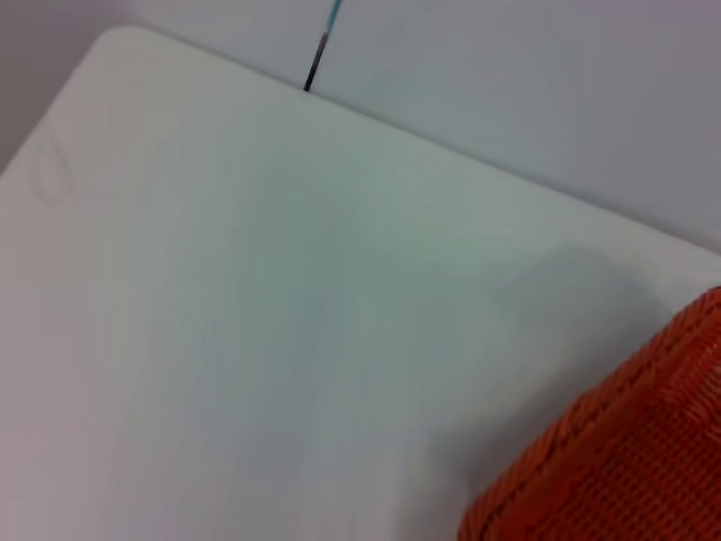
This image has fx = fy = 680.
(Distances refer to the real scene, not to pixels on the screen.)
The distance from point (257, 333) to point (465, 205) is 8.3 inches.
The distance from the camera to point (711, 89) comes out to 19.5 inches.
When point (685, 160) and point (180, 386) are compared by camera distance, the farther is point (685, 160).
The distance between the lens and point (465, 205) is 21.1 inches.
Seen from the camera, point (97, 345) lies at a depth of 14.6 inches.
The picture puts point (305, 82) at a depth of 21.1 inches.
The camera depth at point (257, 333) is 16.1 inches.
